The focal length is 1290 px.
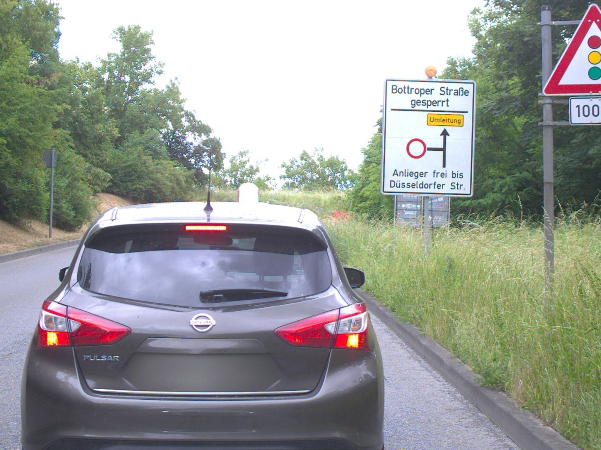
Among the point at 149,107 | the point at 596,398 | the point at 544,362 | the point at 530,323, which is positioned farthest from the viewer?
the point at 149,107

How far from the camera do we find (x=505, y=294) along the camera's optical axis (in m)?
11.9

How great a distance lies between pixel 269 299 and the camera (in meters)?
5.94

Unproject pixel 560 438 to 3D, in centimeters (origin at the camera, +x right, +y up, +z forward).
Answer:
(158, -129, 782)

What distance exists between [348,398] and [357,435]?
18 cm

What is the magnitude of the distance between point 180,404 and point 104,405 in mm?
331

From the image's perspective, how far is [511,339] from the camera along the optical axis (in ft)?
32.0

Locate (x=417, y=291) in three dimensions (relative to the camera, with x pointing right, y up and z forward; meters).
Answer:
(1.37, -0.78, 15.18)

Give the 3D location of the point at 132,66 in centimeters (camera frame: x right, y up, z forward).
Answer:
(-1004, 942, 7670)

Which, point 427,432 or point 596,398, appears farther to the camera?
point 427,432

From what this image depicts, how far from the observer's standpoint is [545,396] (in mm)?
8488

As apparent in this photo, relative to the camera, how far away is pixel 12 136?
3340cm

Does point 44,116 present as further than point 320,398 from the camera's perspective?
Yes

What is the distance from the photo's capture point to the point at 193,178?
7399 cm

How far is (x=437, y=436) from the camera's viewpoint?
8.63 metres

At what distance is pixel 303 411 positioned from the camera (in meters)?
5.76

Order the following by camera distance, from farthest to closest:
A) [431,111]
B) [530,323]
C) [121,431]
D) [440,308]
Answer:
[431,111], [440,308], [530,323], [121,431]

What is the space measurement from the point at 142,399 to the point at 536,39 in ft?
86.8

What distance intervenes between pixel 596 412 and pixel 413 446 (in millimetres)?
1277

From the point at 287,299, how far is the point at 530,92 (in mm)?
34005

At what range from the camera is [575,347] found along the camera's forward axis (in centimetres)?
866

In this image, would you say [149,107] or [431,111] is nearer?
[431,111]

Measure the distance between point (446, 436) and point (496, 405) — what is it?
2.83ft
